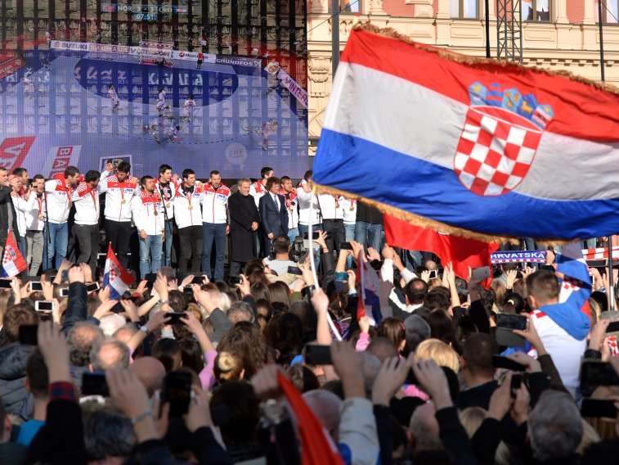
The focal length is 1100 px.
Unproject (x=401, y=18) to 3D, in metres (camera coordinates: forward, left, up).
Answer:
(33.24, -2.77, 6.46)

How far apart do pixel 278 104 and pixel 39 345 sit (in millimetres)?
22204

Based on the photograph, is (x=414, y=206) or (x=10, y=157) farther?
(x=10, y=157)

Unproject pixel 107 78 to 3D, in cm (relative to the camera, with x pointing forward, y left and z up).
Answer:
(2385, 437, 333)

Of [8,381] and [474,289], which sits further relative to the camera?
[474,289]

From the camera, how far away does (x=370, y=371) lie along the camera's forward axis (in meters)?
5.14

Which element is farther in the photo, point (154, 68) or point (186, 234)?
point (154, 68)

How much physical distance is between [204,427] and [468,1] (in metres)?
32.1

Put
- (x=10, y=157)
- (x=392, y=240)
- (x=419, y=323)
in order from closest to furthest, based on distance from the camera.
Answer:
(x=419, y=323)
(x=392, y=240)
(x=10, y=157)

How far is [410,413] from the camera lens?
17.6 feet

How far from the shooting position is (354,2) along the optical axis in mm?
32432

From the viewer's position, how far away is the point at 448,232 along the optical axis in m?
8.04

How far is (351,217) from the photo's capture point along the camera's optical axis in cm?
2043

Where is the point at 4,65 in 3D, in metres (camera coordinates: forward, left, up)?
(22.54, 6.24, 3.40)

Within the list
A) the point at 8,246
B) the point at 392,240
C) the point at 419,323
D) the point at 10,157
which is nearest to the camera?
the point at 419,323

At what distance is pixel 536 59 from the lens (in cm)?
3450

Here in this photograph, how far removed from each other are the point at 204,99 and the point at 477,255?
1507cm

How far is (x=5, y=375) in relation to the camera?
6.22 meters

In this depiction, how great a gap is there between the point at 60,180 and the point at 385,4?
1751 centimetres

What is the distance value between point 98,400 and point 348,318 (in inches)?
204

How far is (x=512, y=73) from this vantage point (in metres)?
8.13

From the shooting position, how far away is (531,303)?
736cm

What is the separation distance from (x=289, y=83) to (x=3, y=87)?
6.94 metres
